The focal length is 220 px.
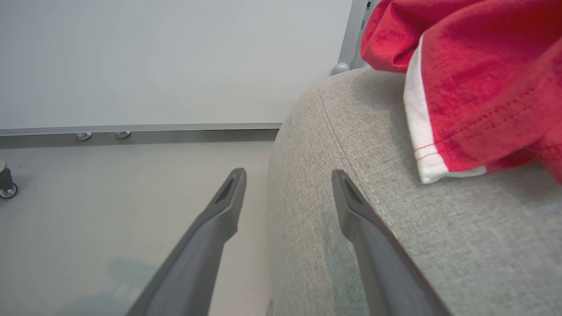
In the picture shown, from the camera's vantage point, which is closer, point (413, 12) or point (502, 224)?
point (502, 224)

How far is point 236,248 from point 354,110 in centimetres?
35.1

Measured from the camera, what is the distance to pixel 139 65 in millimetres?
423

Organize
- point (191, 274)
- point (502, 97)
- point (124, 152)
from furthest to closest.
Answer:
point (124, 152), point (502, 97), point (191, 274)

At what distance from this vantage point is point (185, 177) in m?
0.517

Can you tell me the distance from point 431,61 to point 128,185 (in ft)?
1.915

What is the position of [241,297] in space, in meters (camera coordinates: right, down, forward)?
(-0.064, 0.233, 0.351)

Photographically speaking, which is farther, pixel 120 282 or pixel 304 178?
pixel 120 282

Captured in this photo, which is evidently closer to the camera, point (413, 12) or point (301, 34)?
point (413, 12)

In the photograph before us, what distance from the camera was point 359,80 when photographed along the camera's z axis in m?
0.187

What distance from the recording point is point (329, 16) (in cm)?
40.4

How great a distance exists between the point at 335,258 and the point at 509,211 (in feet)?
0.264

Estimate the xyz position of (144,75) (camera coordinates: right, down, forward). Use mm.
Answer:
(-283, -171, 438)

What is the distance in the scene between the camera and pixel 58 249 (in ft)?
1.243

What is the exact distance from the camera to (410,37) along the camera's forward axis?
0.129m

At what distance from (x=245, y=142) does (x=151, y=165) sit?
0.808 feet

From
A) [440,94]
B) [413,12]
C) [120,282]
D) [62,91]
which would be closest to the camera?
[440,94]

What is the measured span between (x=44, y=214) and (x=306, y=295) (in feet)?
1.943

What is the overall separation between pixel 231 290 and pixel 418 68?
0.399 m

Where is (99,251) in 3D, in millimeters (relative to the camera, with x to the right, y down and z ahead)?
(-335, 174, 385)

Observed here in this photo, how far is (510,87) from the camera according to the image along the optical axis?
3.16 inches

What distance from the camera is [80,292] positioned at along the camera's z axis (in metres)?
0.336

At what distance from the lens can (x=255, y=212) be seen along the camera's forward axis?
1.512 ft
